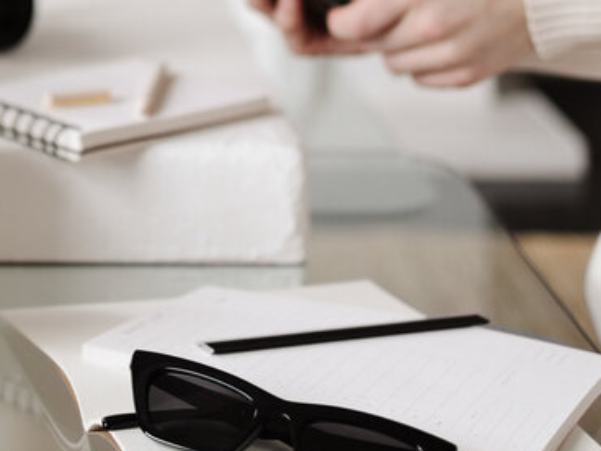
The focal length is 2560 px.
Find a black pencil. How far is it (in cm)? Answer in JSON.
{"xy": [347, 332], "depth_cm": 121.1}
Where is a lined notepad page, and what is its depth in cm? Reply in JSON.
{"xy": [392, 371], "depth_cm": 116.8}
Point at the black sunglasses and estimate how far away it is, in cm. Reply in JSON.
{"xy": [309, 430], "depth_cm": 106.2}
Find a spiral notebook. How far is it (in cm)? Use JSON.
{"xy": [105, 107], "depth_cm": 145.2}
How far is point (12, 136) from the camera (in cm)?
141.4
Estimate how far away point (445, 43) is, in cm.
152.7
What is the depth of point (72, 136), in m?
1.385
